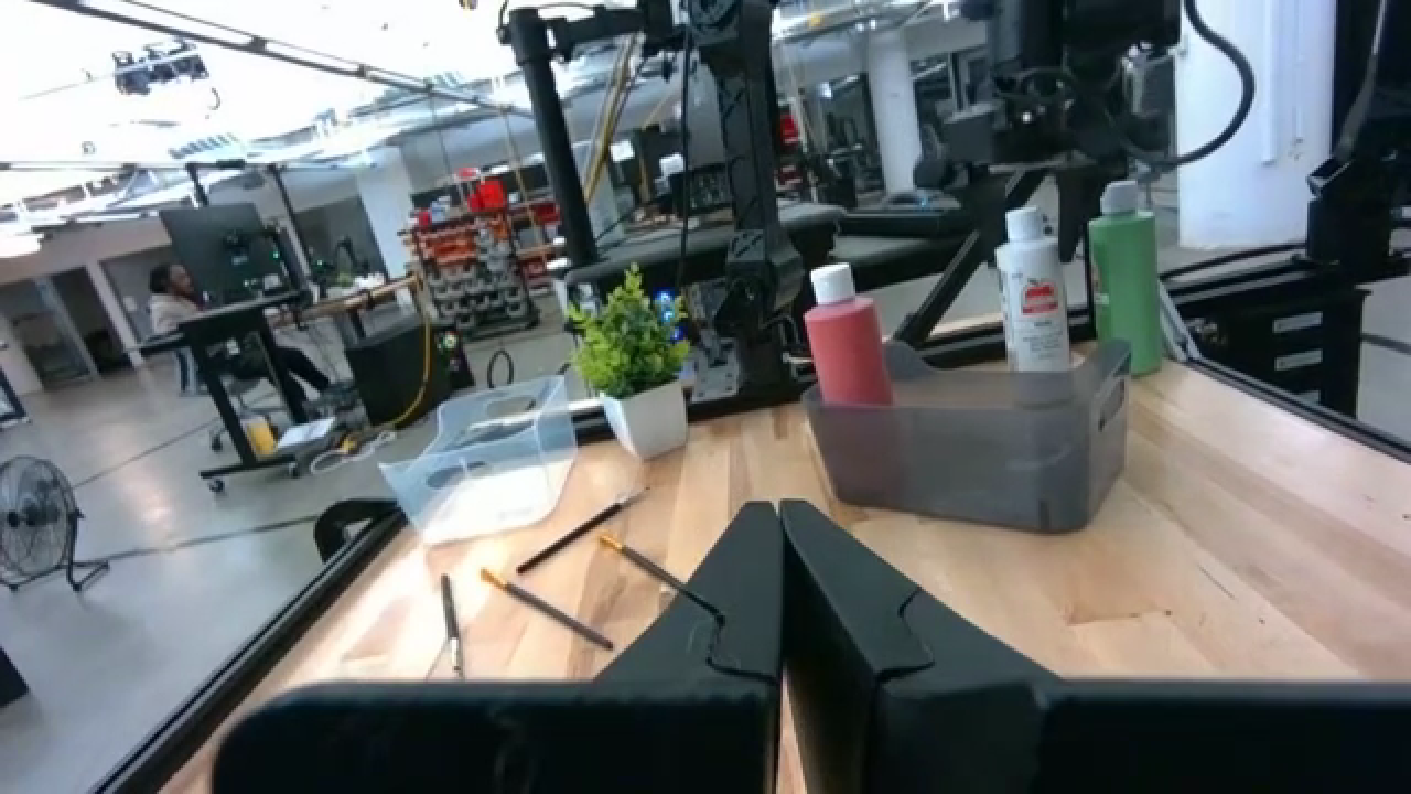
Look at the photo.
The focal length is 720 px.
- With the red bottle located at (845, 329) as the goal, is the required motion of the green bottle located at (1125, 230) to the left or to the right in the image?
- left
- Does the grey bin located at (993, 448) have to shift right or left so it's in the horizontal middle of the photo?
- left
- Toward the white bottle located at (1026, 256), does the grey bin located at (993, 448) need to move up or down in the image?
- up
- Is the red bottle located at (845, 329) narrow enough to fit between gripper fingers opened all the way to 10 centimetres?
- yep
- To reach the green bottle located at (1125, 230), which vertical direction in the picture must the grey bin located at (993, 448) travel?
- up
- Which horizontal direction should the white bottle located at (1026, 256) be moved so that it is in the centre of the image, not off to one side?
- left
